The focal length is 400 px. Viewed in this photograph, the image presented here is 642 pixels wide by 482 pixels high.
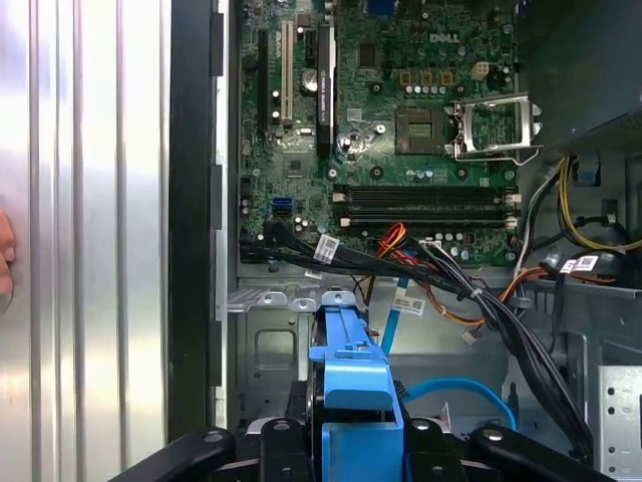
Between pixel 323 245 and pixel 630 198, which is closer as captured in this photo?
pixel 323 245

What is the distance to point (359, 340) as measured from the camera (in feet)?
0.479

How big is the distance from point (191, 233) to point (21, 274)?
276mm

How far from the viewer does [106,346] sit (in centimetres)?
36.4

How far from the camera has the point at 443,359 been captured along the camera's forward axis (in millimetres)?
365

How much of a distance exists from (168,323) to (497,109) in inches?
12.85

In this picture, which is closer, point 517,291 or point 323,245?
point 323,245

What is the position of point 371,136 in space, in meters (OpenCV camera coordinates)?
(0.047, -0.097, 0.353)

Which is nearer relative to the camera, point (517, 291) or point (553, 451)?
point (553, 451)

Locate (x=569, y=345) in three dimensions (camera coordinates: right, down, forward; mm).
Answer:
(192, 77, 301)

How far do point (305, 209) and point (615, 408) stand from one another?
0.249m

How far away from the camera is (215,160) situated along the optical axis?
0.197 meters

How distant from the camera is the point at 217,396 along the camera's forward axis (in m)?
0.195

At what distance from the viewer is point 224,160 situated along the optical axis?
7.80 inches

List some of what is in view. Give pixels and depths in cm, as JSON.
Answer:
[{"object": "blue carrier", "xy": [351, 387], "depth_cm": 10.8}, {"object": "motherboard", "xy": [401, 119], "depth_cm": 35.2}]

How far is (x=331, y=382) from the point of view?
0.110m

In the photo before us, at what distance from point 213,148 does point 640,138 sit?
308 mm

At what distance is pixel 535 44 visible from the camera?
1.107 feet
